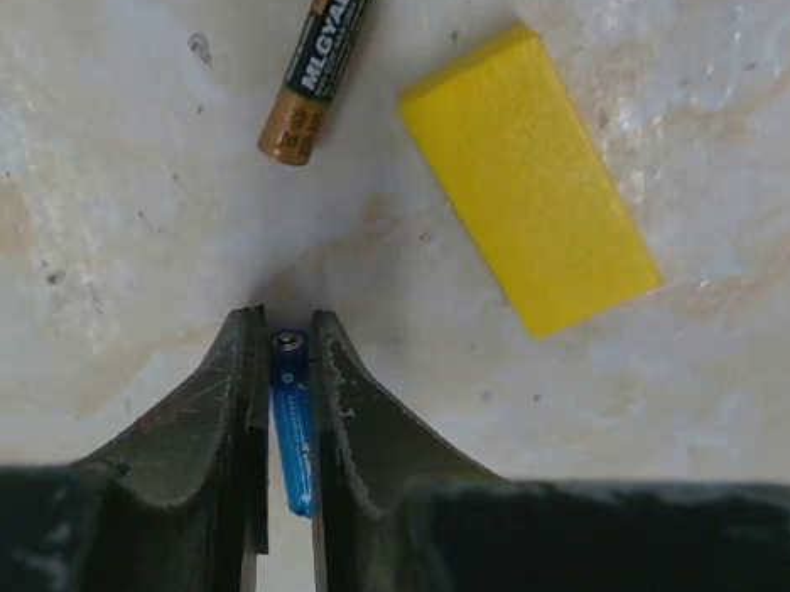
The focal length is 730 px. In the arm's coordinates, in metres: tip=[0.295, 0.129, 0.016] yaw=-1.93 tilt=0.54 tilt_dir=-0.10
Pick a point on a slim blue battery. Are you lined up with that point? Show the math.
Slim blue battery: pixel (292, 439)
Where the gripper would land: (291, 319)
Gap right in the image ≈ 0.002 m
Gap up in the image ≈ -0.019 m
Image right, in the arm's axes = (cos(yaw), sin(yaw)) = (cos(-1.93), sin(-1.93)) = (-0.352, -0.936)
Image up, in the arm's axes = (-sin(yaw), cos(yaw)) = (0.936, -0.352)
Move = gap right × image right + gap up × image up = 0.002 × (-0.352, -0.936) + (-0.019) × (0.936, -0.352) = (-0.018, 0.005) m
New position = tip + move = (0.295, 0.129) + (-0.018, 0.005) = (0.277, 0.134) m
Length of the move = √((-0.018)² + 0.005²) = 0.019 m
Lined up (within 0.02 m)? 0.019 < 0.02, so yes
